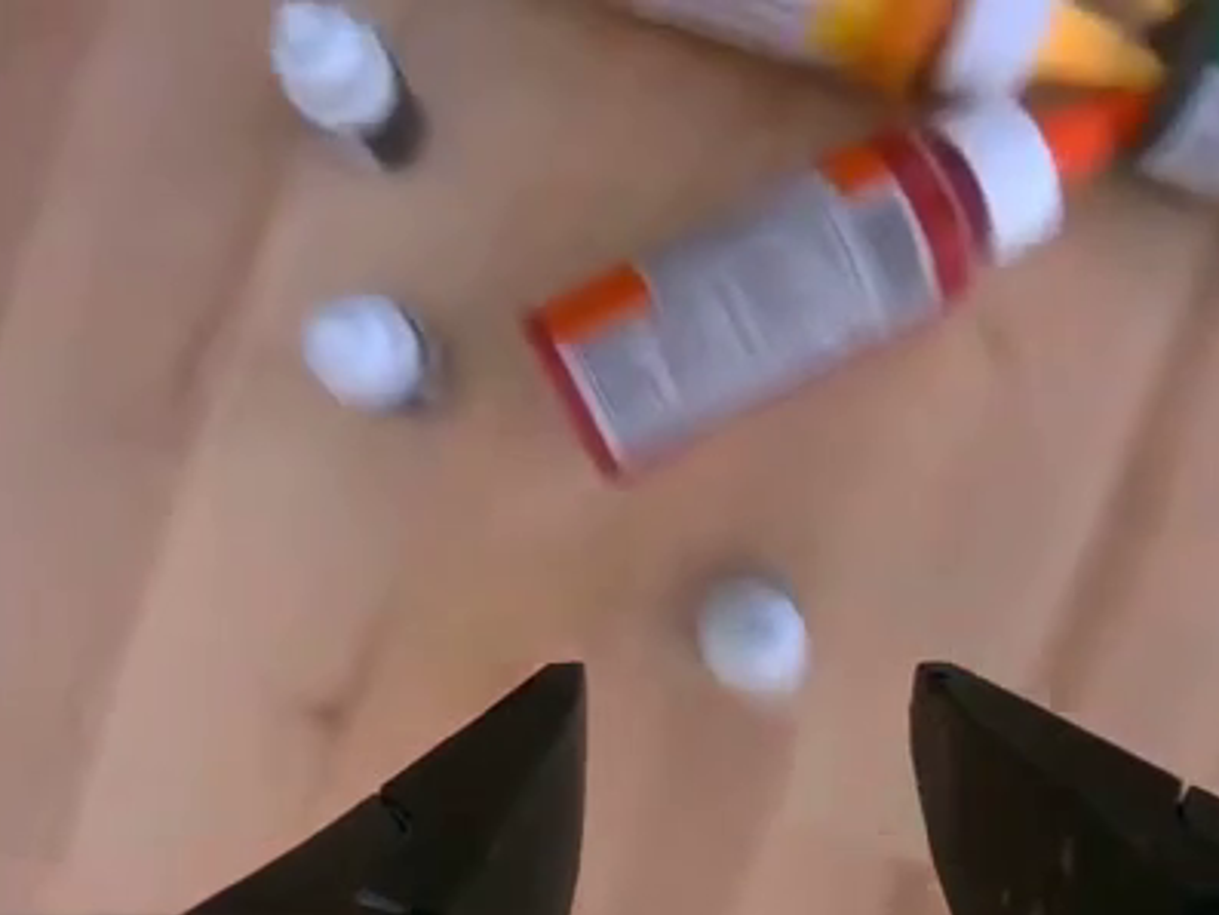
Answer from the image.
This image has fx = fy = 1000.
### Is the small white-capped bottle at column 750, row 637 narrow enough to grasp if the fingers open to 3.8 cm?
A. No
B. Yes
B

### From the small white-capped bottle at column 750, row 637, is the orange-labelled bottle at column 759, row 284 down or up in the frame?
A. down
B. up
B

